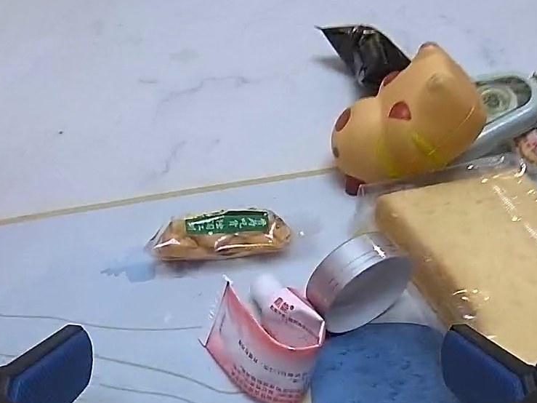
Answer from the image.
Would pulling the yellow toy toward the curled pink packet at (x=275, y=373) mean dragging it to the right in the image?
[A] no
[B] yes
[A] no
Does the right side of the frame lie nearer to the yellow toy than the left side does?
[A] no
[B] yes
[B] yes
